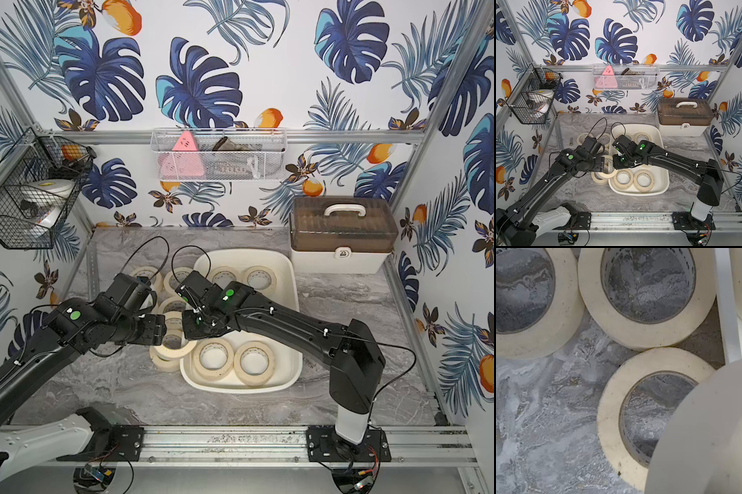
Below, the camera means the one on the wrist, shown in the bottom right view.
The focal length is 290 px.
what depth is the spot at pixel (530, 284) at
(Unit: cm) It's roughly 29.5 cm from the lens.
what depth is the spot at pixel (577, 450) at
(Unit: cm) It's roughly 28.2 cm from the lens.
what depth is the spot at pixel (590, 375) at
(Unit: cm) It's roughly 28.5 cm from the lens.
